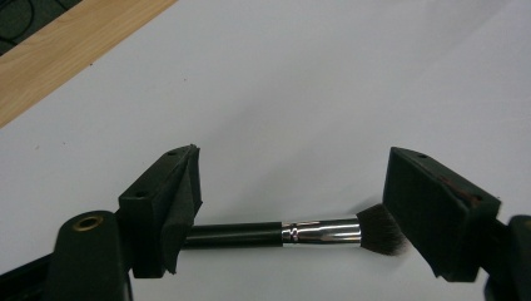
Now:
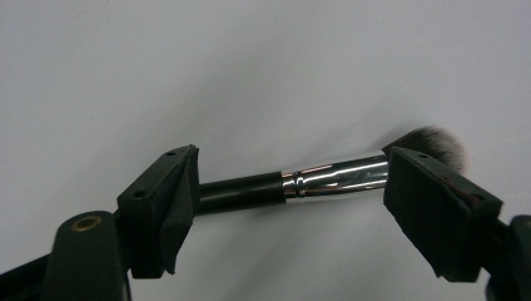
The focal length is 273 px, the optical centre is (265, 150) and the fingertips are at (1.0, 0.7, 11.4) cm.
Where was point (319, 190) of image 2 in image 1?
[308, 239]
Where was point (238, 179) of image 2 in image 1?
[246, 224]
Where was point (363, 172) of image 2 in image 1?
[341, 229]
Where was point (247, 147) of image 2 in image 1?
[256, 202]
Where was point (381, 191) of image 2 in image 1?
[354, 245]
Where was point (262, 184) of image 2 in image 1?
[265, 230]
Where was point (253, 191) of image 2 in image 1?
[257, 234]
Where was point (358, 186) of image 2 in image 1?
[338, 239]
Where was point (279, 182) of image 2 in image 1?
[279, 230]
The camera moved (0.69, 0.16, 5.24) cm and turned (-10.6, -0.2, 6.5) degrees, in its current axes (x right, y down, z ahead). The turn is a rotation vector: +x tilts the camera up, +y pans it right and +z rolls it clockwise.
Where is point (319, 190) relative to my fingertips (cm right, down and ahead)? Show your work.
Match in image 1: (308, 239)
Lens distortion: small
With the camera's turn undone = (308, 239) rotated by (10.6, 0.2, -6.5) degrees = (314, 181)
Shift in y = 181 − 190 = -9 px, too small to triangulate
Estimated depth ≈ 13.2 cm
Right of the camera = (x − centre x) × depth / focal length = (319 − 265) × 13.2 / 273 = 2.6 cm
Down from the camera = (y − centre y) × depth / focal length = (190 − 150) × 13.2 / 273 = 1.9 cm
Offset = (right, down, depth) − fingertips = (2.6, 1.9, 13.2) − (1.0, 0.7, 11.4) = (1.6, 1.2, 1.8) cm
Between the fingers? maybe
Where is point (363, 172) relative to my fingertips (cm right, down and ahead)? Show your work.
Match in image 1: (341, 229)
Lens distortion: small
With the camera's turn undone = (341, 229) rotated by (10.6, 0.2, -6.5) degrees = (345, 168)
Shift in x = 345 − 363 = -18 px
Pixels from centre = 345 − 265 = 80 px
Depth = (focal length × move right − pixels from centre × move ahead) / shift = (273 × 0.69 − 80 × 5.24) / (-18) = (188.37 − 419.2) / (-18) = -230.83 / (-18) = 12.8 cm
Right of the camera = (x − centre x) × depth / focal length = (363 − 265) × 12.8 / 273 = 4.6 cm
Down from the camera = (y − centre y) × depth / focal length = (172 − 150) × 12.8 / 273 = 1.0 cm
Offset = (right, down, depth) − fingertips = (4.6, 1.0, 12.8) − (1.0, 0.7, 11.4) = (3.6, 0.3, 1.4) cm
Between the fingers? maybe
